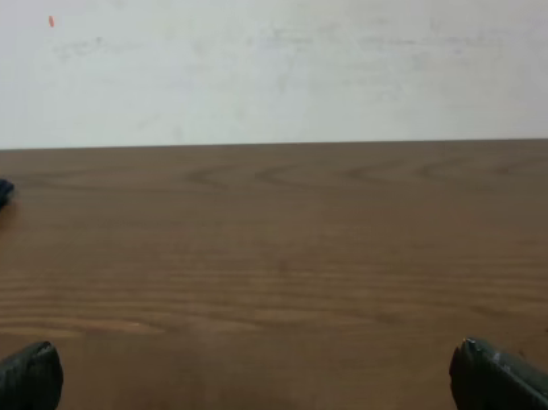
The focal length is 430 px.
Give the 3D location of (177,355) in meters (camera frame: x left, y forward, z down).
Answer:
(0.069, 0.300, 0.107)

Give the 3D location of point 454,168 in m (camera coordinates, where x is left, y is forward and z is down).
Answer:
(-0.238, 0.574, -0.049)

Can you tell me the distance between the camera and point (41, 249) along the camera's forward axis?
1.311 feet

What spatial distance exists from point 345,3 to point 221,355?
1.486 ft

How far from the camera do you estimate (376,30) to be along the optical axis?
0.56 metres

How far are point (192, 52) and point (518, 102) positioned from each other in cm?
47.0

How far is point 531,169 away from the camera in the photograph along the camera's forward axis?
1.887ft

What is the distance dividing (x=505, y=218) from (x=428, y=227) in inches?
3.61

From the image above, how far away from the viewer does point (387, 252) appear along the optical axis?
410 millimetres

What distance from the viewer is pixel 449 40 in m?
0.58

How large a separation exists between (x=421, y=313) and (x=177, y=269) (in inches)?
8.21

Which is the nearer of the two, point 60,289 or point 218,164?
point 60,289

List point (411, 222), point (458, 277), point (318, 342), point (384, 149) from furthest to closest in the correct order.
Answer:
point (384, 149)
point (411, 222)
point (458, 277)
point (318, 342)

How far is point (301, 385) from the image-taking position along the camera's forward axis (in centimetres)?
28.2

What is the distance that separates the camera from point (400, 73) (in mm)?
595

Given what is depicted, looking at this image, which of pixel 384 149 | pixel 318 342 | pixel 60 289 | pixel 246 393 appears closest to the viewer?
pixel 246 393

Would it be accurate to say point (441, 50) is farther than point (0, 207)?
Yes

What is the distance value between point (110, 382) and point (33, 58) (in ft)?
1.49

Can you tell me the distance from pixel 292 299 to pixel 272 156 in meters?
0.28

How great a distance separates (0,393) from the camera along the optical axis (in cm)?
7.1

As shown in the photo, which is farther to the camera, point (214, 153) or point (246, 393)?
point (214, 153)

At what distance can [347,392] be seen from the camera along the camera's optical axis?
0.914ft

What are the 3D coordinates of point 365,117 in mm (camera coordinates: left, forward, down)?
(-130, 623, -125)
